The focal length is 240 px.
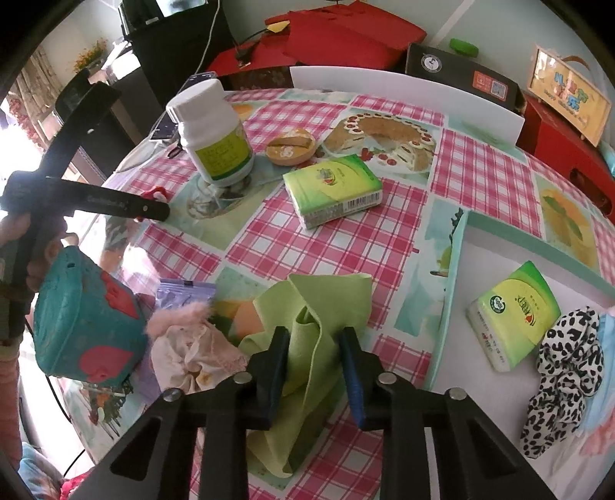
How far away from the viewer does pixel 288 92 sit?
0.299 m

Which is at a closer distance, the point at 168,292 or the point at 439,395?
the point at 439,395

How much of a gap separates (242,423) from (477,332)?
135 millimetres

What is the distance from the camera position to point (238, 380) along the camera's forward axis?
0.253 feet

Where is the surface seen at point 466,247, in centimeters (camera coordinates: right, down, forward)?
(11.2, -1.7, 14.4)

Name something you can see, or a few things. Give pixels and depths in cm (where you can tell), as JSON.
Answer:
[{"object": "leopard-print scrunchie", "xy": [565, 369]}, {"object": "green cloth", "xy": [315, 319], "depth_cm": 10.5}]

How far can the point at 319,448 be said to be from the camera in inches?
4.19

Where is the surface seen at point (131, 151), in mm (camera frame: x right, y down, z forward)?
(-354, -235, 317)

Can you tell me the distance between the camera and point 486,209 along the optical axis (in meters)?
0.160

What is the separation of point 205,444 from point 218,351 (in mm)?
65

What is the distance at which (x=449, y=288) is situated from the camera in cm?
11.3

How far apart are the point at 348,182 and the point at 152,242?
0.639 ft

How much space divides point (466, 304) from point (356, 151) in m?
0.171

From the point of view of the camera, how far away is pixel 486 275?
0.133 meters

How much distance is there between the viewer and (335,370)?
11.1 centimetres

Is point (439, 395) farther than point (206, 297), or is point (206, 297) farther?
point (206, 297)

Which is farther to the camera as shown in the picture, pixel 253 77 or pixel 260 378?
pixel 253 77

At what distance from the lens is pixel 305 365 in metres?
0.102
